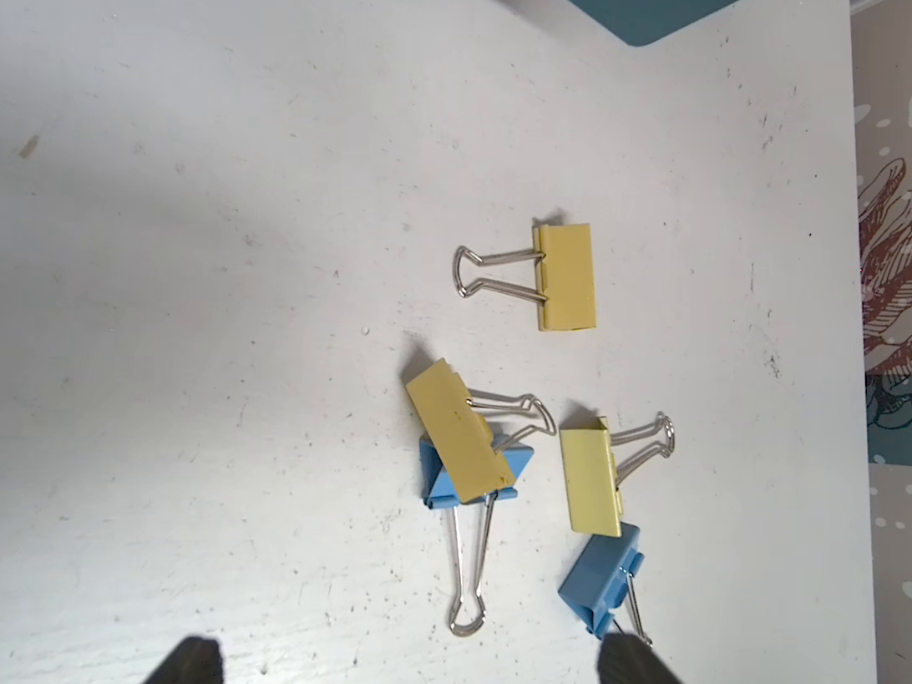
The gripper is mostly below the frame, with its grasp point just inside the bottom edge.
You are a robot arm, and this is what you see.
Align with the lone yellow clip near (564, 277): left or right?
For the lone yellow clip near (564, 277), it's right.
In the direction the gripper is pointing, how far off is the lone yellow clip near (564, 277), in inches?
8.2 inches forward.
